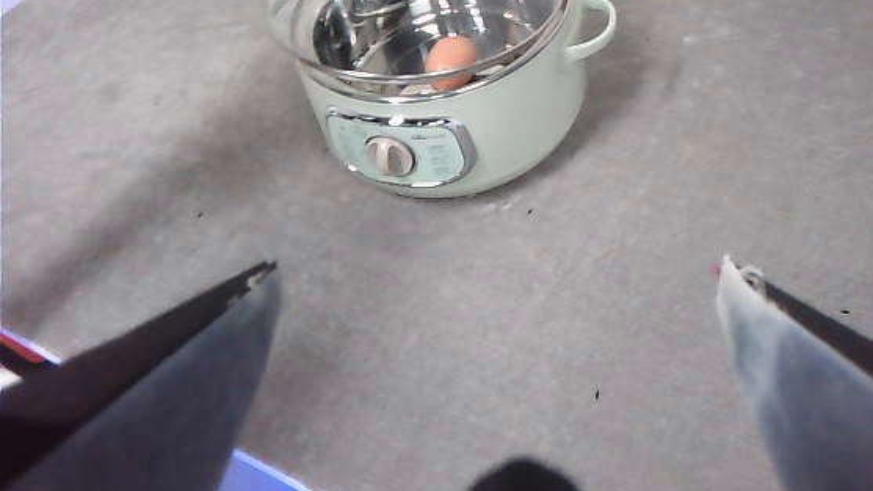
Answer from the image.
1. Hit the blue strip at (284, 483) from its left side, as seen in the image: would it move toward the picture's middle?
yes
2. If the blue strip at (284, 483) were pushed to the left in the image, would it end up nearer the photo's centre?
no
